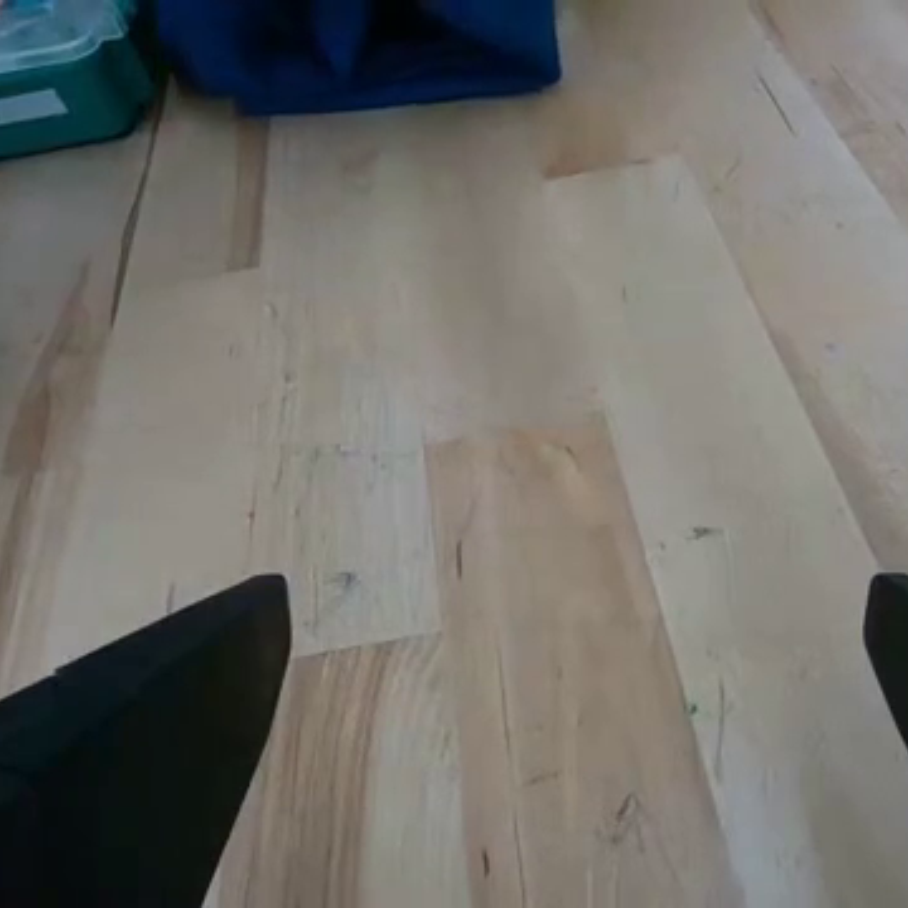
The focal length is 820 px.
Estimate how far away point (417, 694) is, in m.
0.16
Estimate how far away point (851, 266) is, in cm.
21.0
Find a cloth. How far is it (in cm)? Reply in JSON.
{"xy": [296, 54], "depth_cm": 27.8}
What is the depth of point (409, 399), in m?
0.20
